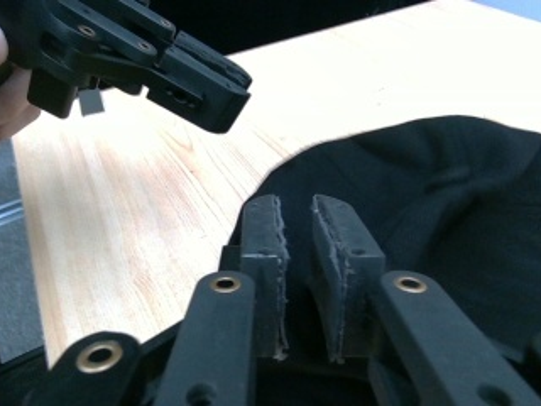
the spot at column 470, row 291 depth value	19.3 cm
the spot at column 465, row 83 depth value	36.1 cm
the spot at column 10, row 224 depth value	104.1 cm
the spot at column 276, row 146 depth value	29.5 cm
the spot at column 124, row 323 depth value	19.1 cm
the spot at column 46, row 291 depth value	20.5 cm
